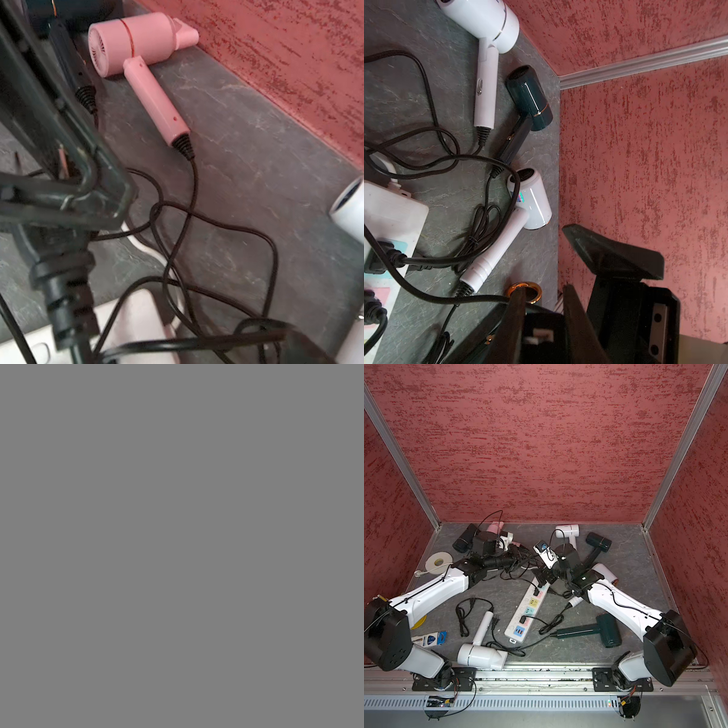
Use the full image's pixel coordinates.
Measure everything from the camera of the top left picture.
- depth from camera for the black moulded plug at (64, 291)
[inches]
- Its depth is about 2.8 in.
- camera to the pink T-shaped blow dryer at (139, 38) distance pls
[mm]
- It's about 414 mm away.
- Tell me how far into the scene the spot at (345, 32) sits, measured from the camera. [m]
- About 0.414 m.
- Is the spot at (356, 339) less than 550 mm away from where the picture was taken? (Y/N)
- Y
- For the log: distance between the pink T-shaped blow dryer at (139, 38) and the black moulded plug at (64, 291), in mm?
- Around 403 mm, point to point.
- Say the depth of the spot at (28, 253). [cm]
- Maybe 7.1 cm.
